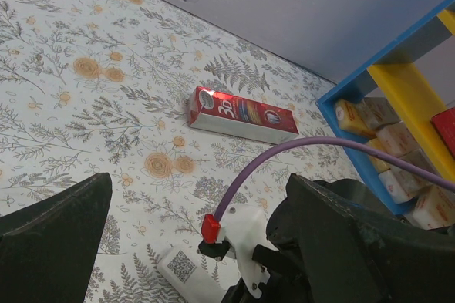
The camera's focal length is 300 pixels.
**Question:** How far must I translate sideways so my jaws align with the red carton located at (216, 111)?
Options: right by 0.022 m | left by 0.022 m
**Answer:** right by 0.022 m

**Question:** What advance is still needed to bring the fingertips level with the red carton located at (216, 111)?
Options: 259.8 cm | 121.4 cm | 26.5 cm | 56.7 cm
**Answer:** 26.5 cm

